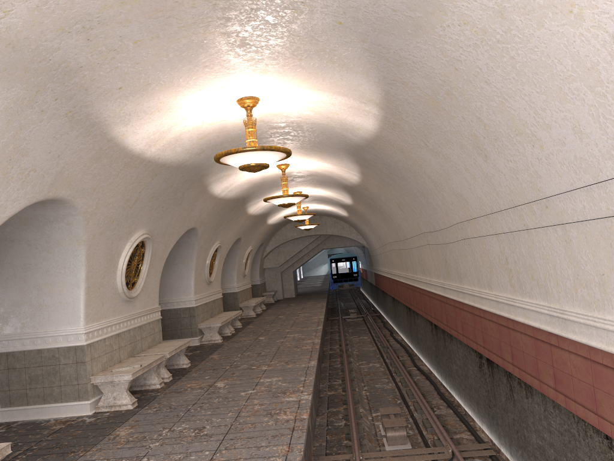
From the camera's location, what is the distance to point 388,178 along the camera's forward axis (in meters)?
9.68

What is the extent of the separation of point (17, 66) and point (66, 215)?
302 cm

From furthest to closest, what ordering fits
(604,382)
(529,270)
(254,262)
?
(254,262) > (529,270) > (604,382)

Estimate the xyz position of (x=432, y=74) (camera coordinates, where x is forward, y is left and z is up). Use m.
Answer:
(4.53, -1.07, 1.33)

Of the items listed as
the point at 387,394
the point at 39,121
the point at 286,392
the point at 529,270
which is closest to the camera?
the point at 39,121

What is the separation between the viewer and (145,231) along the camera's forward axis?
9217mm

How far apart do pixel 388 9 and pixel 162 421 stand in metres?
5.51

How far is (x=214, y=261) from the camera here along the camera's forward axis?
1563 cm

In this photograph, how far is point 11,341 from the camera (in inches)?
299

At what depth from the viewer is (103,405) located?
757 cm

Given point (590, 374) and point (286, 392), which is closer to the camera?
point (590, 374)

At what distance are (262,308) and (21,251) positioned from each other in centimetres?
1551

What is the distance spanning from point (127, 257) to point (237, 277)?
36.6 feet

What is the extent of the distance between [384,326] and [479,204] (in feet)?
50.8

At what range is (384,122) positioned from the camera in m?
6.68

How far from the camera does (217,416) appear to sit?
6760 mm

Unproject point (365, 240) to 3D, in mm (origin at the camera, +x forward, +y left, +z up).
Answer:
(25312, -2783, -471)

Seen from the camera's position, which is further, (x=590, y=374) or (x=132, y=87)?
(x=132, y=87)

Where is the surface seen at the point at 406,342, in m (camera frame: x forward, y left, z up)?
(16.55, -3.09, -3.48)

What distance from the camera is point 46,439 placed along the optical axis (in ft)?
21.2

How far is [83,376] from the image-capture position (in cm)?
751

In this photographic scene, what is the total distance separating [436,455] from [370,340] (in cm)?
1165

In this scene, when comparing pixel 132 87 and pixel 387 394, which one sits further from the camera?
pixel 387 394
